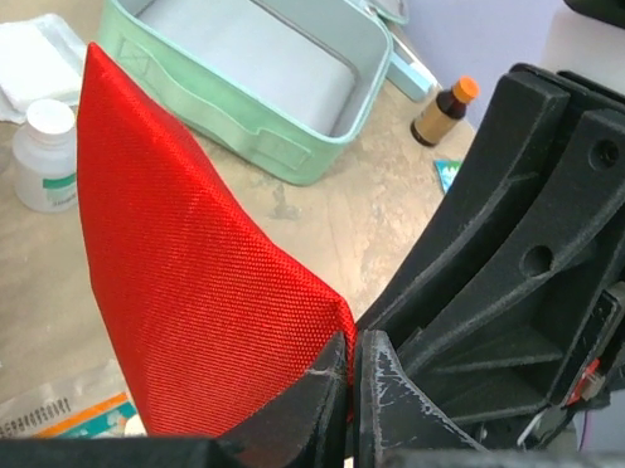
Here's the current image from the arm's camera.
| the surface at (108, 8) camera distance | 49.0 centimetres |
| distance camera to the surface at (213, 310) | 18.3 centimetres |
| distance to the surface at (116, 217) minus distance to the surface at (601, 239) | 7.0 centimetres |
| front-most of the surface at (257, 32), the surface at (15, 317) | the surface at (15, 317) |
| 3D dist the surface at (601, 239) to the surface at (108, 8) | 46.9 centimetres |
| depth reading for the surface at (349, 81) | 68.3 centimetres |
